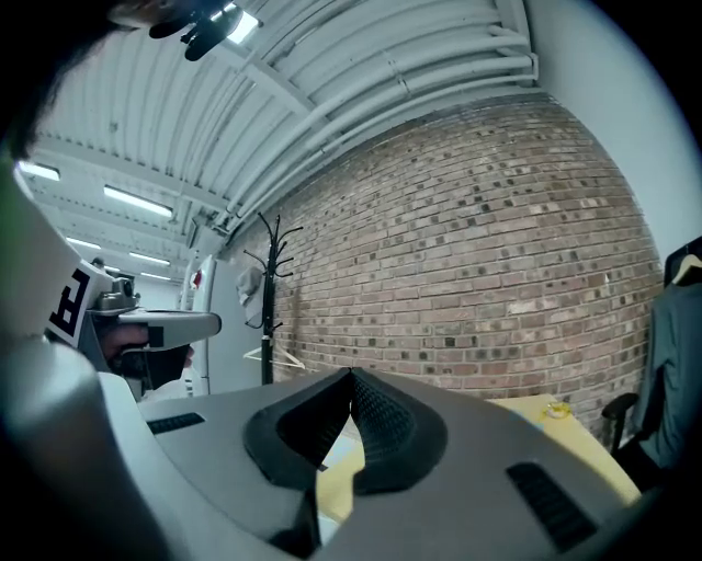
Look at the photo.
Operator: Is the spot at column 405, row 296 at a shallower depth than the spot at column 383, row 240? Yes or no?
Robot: yes
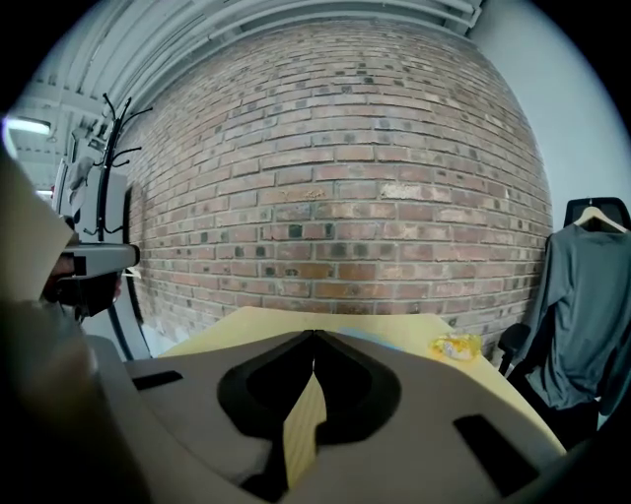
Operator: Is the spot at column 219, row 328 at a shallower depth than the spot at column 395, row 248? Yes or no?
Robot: yes
